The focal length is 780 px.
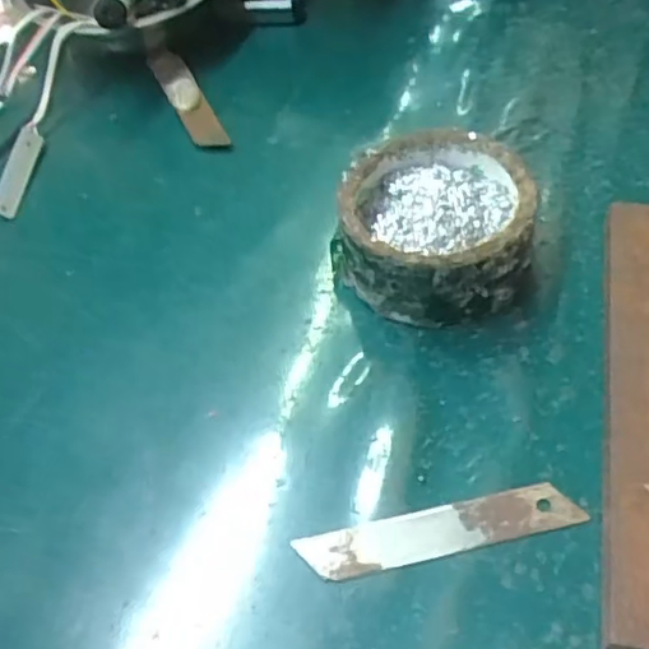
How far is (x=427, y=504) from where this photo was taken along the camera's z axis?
0.935 ft

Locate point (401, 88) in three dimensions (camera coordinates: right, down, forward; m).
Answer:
(0.044, -0.136, 0.450)

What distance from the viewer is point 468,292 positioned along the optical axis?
31.8cm

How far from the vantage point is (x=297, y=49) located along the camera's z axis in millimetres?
479

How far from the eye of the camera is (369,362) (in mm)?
325

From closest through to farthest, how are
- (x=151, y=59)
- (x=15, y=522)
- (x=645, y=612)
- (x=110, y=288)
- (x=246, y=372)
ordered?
(x=645, y=612) < (x=15, y=522) < (x=246, y=372) < (x=110, y=288) < (x=151, y=59)

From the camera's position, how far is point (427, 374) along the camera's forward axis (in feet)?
1.05

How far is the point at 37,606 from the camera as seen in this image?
0.899 feet

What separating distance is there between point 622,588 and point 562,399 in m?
0.08

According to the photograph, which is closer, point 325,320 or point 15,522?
point 15,522

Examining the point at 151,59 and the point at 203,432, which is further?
the point at 151,59

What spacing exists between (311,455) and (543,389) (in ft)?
0.32

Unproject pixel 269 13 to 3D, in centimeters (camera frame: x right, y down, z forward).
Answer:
(-3.4, -19.3, 48.5)

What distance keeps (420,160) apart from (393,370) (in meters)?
0.10

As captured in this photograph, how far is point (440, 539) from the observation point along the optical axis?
0.28 m

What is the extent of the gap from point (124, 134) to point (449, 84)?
0.607 ft

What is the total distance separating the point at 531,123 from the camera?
1.358 feet

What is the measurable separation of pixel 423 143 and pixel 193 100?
156 mm

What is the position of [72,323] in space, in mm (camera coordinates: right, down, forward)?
(-114, -1, 353)

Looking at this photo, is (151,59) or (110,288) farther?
(151,59)

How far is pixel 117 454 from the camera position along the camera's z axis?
0.31 m

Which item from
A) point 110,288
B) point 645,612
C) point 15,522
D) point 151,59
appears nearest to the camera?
point 645,612

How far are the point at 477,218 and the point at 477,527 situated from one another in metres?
0.13
